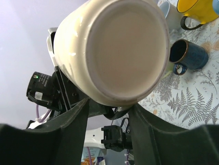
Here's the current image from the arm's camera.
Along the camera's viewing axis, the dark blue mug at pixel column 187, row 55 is 314 millimetres out.
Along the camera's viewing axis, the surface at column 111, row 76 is 98 millimetres out.
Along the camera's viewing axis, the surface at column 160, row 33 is 101 millimetres out.
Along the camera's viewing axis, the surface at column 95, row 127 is 845 millimetres out.
